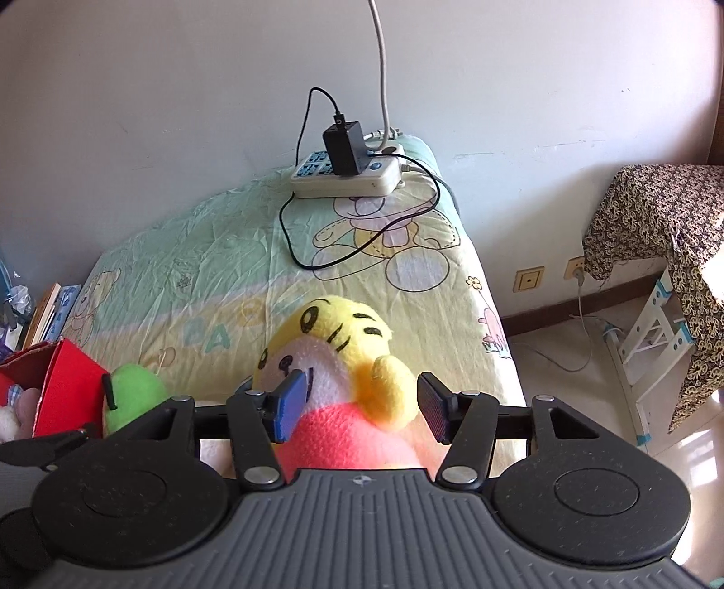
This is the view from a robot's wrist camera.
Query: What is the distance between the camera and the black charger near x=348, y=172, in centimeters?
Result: ~42 centimeters.
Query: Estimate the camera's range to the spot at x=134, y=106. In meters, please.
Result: ~0.43 meters.
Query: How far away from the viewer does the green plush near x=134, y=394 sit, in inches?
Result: ~10 inches.
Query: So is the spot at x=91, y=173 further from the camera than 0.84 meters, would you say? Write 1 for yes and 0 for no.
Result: 0
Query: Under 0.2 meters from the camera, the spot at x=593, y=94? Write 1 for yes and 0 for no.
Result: 0
